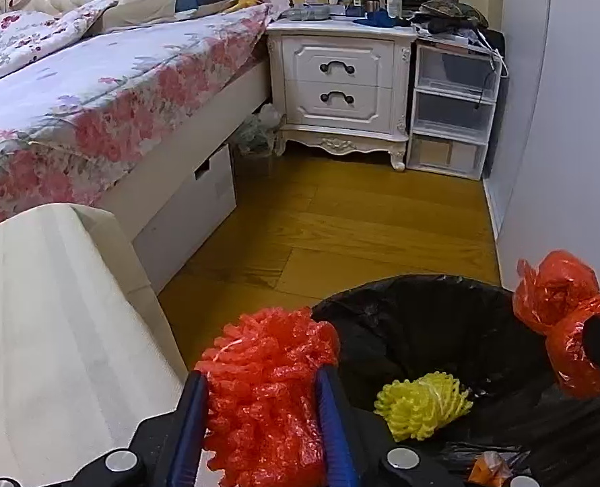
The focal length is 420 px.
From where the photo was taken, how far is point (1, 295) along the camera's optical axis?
196mm

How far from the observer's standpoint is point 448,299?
30.4cm

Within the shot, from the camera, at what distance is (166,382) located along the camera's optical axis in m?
0.156

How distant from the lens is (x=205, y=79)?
1.038m

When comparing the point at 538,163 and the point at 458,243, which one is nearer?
the point at 538,163

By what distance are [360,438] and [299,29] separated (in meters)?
1.472

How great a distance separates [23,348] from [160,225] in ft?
2.845

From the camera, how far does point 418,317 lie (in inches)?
12.29

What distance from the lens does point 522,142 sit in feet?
3.452

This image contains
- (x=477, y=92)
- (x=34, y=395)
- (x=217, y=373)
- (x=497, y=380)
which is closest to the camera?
(x=217, y=373)

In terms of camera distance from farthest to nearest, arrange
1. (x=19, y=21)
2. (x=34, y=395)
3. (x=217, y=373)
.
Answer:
(x=19, y=21)
(x=34, y=395)
(x=217, y=373)

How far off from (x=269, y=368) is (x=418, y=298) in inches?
8.77

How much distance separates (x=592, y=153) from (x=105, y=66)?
1.025 m

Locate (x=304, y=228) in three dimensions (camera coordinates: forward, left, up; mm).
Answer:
(1295, -15, 47)

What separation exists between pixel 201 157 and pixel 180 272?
1.095 ft

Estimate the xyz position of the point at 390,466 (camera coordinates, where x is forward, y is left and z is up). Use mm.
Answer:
(69, -18, -42)

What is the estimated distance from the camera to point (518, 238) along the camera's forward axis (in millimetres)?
984

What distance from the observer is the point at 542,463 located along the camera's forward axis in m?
0.229

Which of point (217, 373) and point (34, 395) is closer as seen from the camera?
point (217, 373)

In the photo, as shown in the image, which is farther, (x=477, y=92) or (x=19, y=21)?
(x=19, y=21)

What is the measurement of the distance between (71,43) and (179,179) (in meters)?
0.936

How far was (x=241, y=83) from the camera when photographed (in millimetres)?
1283

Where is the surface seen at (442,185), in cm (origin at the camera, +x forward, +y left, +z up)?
(151.0, -54.4, 22.5)
